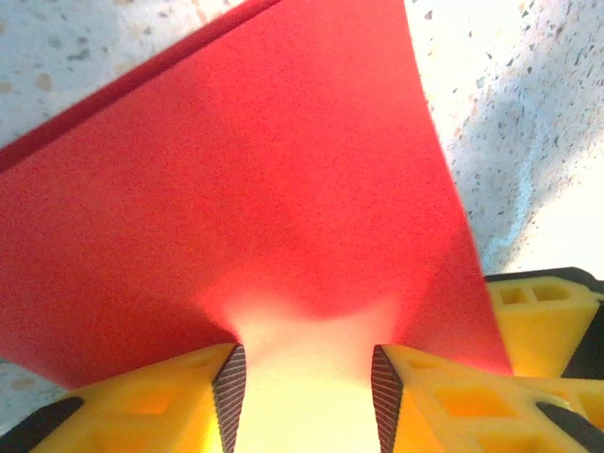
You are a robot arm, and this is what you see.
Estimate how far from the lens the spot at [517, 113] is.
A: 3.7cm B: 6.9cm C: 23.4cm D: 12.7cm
D
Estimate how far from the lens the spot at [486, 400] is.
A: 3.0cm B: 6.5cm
B
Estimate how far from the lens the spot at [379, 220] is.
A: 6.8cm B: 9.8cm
B
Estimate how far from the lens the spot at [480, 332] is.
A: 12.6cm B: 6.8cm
A
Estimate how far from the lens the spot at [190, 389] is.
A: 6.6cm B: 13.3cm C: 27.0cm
A
